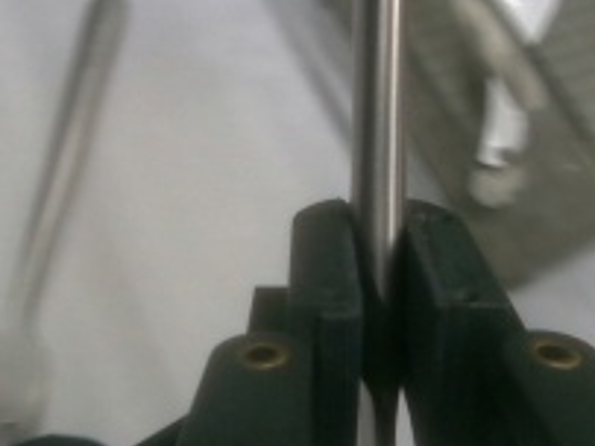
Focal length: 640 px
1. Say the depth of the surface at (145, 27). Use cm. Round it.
24 cm
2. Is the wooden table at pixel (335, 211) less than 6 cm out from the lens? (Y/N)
not in this picture
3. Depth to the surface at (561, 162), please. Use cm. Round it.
18 cm
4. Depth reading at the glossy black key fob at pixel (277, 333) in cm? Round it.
no glossy black key fob visible
